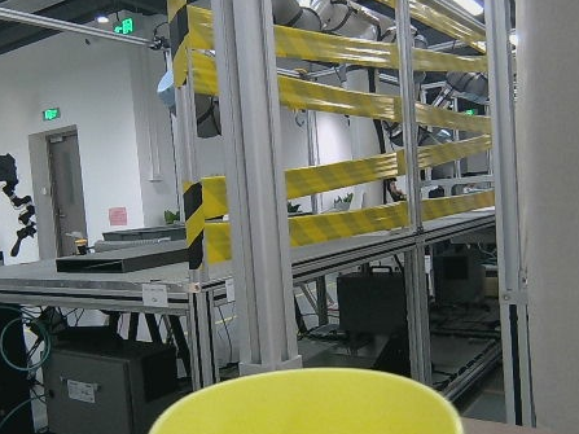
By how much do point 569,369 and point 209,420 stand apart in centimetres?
81.8

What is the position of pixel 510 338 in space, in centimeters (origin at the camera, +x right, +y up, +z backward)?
(33.5, -18.5, -91.9)

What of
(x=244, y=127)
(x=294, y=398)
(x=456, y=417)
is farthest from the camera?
(x=244, y=127)

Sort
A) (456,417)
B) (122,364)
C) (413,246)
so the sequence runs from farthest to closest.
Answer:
(413,246) > (122,364) > (456,417)

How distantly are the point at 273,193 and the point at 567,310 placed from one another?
1.886 ft

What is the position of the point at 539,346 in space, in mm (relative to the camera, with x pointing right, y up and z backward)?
(354, -184, -859)

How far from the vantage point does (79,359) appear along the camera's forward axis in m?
1.93

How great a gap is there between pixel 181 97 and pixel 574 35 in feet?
2.52

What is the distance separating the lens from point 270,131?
455mm

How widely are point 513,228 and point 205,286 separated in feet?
2.09

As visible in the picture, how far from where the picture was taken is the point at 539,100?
0.86 meters

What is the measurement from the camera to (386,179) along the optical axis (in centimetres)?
224.6

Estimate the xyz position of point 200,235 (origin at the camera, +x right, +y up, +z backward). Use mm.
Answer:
(-189, -39, -1265)

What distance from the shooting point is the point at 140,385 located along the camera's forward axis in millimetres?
1825

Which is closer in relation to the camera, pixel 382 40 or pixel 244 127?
pixel 244 127

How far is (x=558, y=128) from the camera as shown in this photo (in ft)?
2.79

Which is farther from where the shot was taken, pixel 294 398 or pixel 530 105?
pixel 530 105

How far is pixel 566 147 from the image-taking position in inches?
33.41

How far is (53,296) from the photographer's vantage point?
61.25 inches

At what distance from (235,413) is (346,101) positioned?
179.5 cm

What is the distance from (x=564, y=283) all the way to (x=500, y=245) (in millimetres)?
107

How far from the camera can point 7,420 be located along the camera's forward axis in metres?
2.12

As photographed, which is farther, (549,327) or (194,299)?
(194,299)
